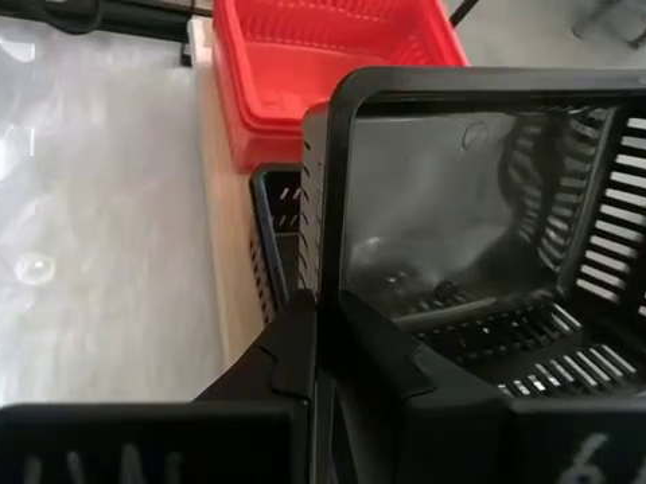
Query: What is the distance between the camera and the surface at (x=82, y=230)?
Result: roughly 23.6 cm
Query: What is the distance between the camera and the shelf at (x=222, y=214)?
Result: roughly 23.2 cm
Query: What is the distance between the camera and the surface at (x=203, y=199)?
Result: roughly 27.6 cm
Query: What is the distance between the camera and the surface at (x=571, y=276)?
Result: roughly 19.0 cm
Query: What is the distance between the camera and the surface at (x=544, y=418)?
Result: roughly 3.7 cm
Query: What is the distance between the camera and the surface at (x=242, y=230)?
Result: roughly 23.0 cm
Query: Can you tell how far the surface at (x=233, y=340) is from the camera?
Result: roughly 21.4 cm
